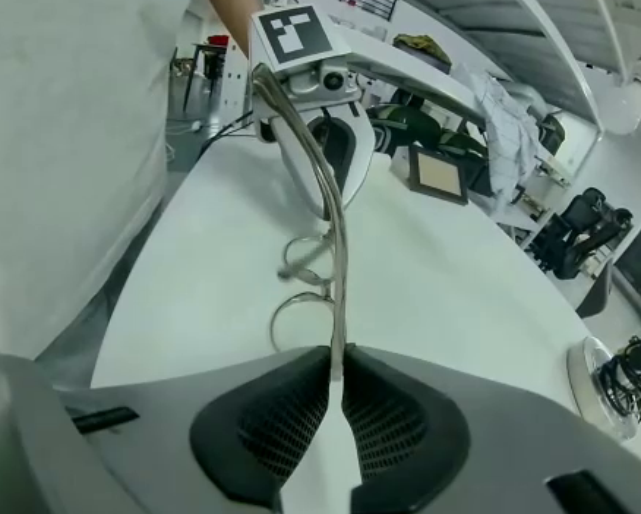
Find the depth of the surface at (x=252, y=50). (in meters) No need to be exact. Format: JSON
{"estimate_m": 0.13}
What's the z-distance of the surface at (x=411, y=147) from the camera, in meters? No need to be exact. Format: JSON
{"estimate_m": 0.41}
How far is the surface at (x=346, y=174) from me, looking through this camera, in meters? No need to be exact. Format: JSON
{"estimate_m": 0.18}
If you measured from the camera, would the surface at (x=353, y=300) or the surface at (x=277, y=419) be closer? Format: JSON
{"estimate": "surface at (x=277, y=419)"}
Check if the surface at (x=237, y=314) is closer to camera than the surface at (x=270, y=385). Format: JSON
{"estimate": false}
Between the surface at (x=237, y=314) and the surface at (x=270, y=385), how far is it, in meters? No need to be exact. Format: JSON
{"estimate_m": 0.08}
